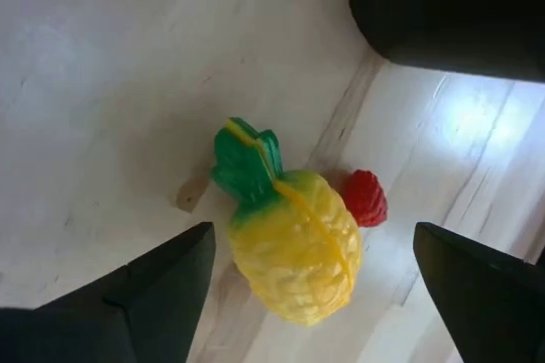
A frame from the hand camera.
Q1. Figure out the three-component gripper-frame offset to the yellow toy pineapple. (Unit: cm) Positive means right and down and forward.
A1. (-0.9, +0.1, +0.1)

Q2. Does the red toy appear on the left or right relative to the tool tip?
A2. right

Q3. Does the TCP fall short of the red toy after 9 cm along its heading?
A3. no

